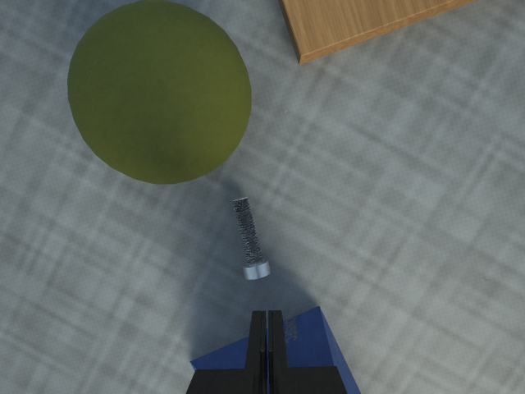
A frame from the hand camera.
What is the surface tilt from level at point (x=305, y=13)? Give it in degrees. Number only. 0
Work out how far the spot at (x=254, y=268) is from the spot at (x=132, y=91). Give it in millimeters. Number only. 95
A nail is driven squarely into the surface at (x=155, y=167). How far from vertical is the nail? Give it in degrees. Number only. 50
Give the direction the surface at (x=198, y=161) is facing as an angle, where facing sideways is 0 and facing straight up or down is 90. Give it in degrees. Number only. 28
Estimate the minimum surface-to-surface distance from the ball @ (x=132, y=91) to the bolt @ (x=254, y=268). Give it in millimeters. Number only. 21
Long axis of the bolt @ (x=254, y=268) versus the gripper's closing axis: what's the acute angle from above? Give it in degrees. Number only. 79
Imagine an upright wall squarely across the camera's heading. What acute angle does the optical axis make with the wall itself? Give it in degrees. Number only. 7
